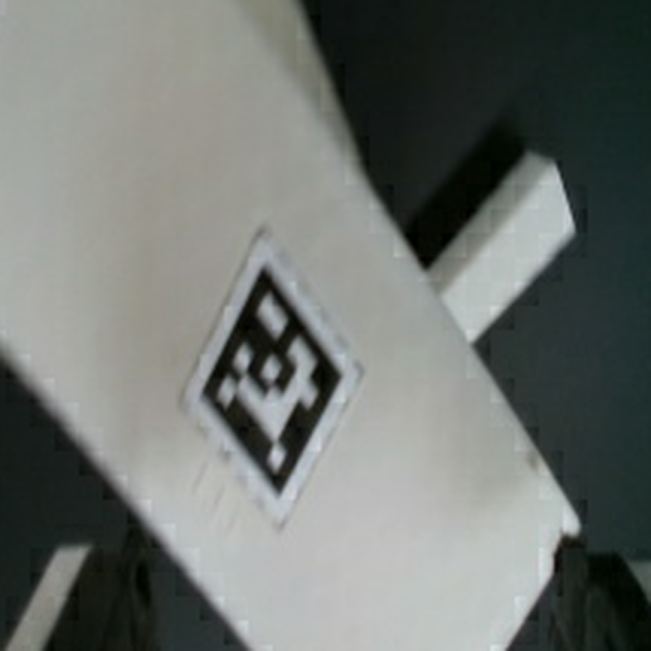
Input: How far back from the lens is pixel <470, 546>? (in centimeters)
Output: Looks like 10.0 cm.
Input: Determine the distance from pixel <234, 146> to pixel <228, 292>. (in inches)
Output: My estimate is 0.6 in.
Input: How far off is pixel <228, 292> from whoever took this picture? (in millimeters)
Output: Somewhere near 90 mm.
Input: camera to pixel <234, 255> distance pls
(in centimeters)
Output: I'd estimate 8.9 cm.
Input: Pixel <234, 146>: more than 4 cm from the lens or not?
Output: Yes
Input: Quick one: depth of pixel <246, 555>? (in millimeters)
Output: Roughly 98 mm from the viewpoint.
